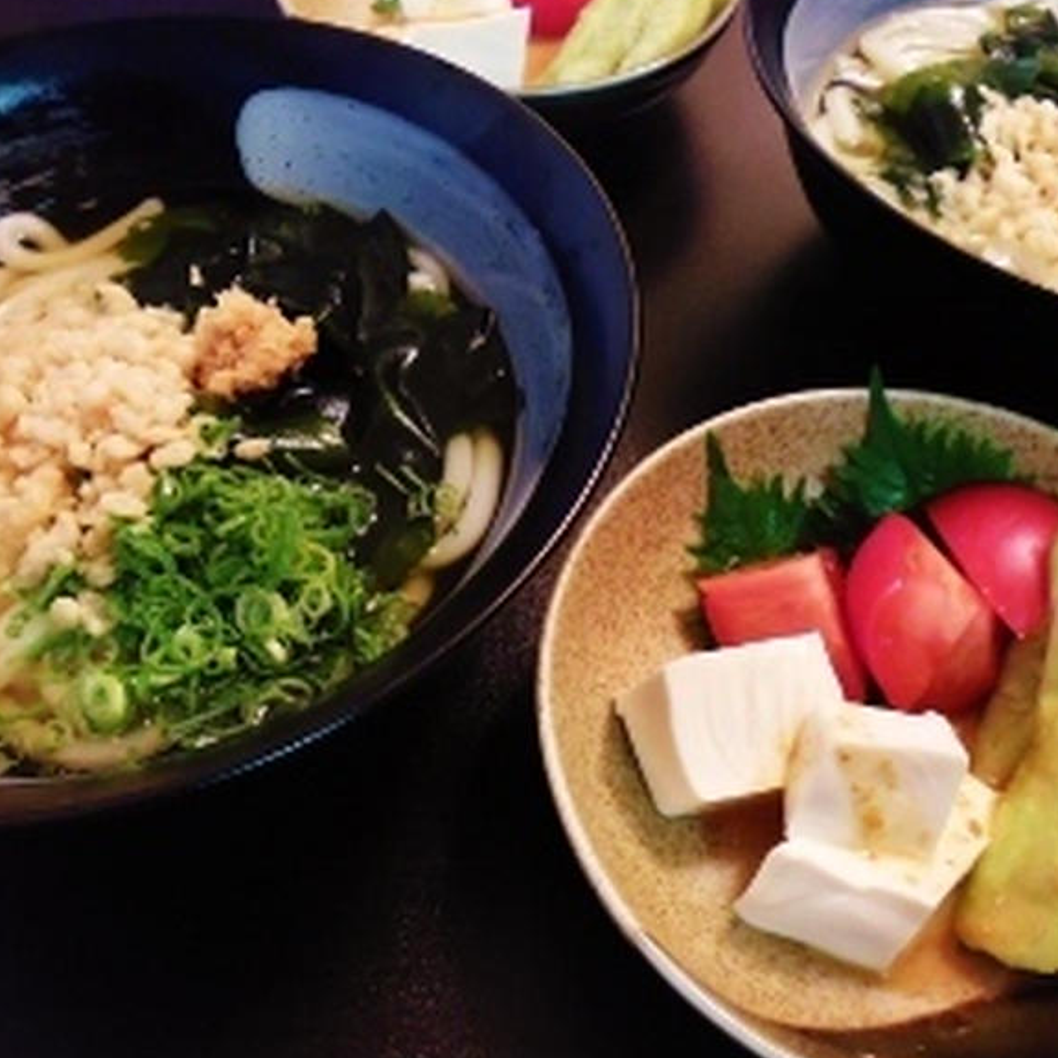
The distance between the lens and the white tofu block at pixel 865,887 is 0.41m.
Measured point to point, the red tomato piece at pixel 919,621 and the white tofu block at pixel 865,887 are 0.07m apart.
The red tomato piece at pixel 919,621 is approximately 0.03m in width.
